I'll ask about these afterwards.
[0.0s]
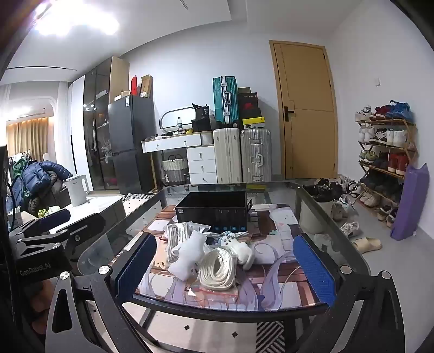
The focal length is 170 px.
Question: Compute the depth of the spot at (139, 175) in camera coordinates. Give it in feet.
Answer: 6.8

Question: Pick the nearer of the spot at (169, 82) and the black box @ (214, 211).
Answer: black box @ (214, 211)

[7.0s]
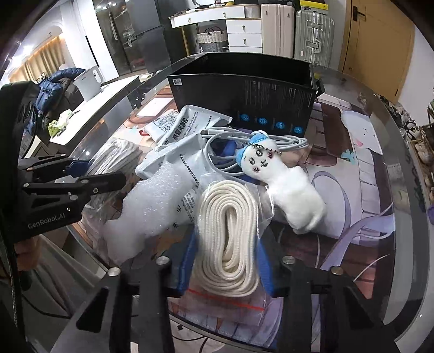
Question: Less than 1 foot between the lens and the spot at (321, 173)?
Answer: Yes

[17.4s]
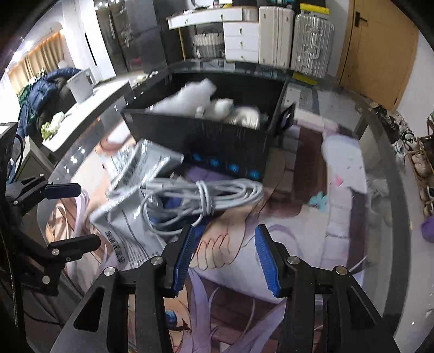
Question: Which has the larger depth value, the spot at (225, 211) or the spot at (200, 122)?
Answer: spot at (225, 211)

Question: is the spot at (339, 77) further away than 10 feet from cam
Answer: No

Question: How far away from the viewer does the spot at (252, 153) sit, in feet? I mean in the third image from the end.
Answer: 5.9

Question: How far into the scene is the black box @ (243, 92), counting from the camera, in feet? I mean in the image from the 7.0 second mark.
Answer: 0.5

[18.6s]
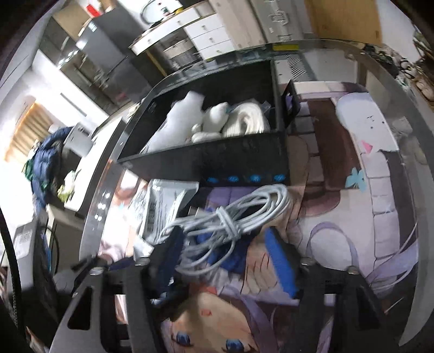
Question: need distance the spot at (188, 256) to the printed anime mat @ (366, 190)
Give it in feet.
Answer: 0.6

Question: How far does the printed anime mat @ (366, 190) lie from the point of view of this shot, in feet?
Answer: 0.4

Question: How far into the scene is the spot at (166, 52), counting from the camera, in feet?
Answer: 4.2

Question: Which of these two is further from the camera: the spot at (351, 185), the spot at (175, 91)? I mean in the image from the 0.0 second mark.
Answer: spot at (175, 91)

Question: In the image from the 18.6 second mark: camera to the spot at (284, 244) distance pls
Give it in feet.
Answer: 0.3

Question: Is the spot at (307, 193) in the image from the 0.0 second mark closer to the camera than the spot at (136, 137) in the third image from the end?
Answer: No

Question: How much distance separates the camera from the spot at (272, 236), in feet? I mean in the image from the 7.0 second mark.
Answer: 0.3

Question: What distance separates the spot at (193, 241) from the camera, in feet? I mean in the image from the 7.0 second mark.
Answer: 0.3

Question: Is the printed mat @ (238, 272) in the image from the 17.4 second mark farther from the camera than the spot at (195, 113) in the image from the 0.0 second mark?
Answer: No

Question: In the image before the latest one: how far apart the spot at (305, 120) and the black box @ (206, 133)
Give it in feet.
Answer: 0.6

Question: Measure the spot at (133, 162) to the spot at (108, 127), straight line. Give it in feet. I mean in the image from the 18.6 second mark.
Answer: 3.4

